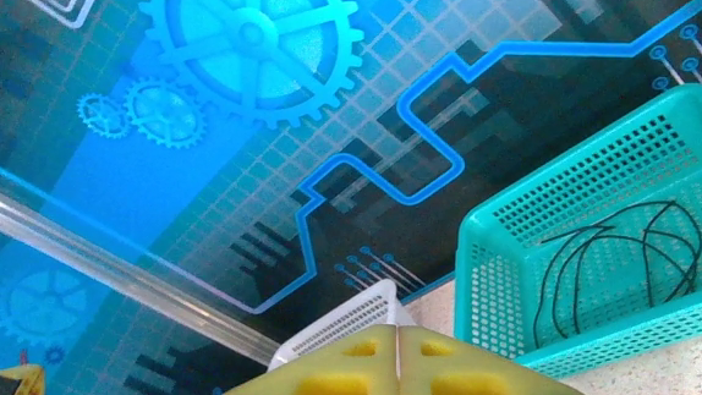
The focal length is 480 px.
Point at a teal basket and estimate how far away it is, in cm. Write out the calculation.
Pixel: (640, 243)
Edges: (583, 143), (647, 350)
Size in the image = √((647 − 583)² + (350 − 143)²) = 217 px
Real size ≈ 24.5 cm
Depth = focal length × real size / size in the image = 480 × 24.5 / 217 = 54.2 cm
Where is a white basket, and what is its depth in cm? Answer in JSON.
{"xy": [373, 307], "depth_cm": 79.7}
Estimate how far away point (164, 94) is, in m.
0.68
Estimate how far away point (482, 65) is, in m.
0.60
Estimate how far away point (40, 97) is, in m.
0.71
